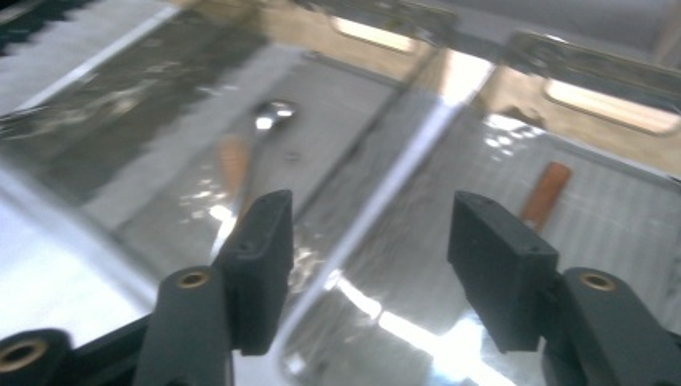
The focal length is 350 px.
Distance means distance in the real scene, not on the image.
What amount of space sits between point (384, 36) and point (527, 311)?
0.942 feet

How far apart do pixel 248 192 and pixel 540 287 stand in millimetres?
233

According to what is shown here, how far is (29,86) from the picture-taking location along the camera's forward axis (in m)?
0.341

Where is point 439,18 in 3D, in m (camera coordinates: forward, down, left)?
(0.265, -0.134, -0.076)

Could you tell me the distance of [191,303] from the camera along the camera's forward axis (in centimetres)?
6.0

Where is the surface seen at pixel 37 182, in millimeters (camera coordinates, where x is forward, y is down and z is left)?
(295, -9, 258)

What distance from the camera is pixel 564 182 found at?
10.04 inches

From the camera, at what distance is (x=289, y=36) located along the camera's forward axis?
0.364 meters

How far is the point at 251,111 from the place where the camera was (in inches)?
12.66

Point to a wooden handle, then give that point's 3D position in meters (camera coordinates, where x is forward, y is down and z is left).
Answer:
(545,195), at (0.249, 0.001, -0.147)

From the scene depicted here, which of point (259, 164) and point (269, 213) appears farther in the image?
point (259, 164)

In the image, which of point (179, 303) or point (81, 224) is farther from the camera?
point (81, 224)

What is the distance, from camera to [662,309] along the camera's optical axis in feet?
0.674

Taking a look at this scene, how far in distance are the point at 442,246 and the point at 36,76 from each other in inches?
16.26

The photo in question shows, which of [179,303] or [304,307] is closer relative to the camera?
[179,303]

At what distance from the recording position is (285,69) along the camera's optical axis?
35.3cm

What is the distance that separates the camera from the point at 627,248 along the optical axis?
0.227 meters

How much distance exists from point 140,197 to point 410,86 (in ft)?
0.733
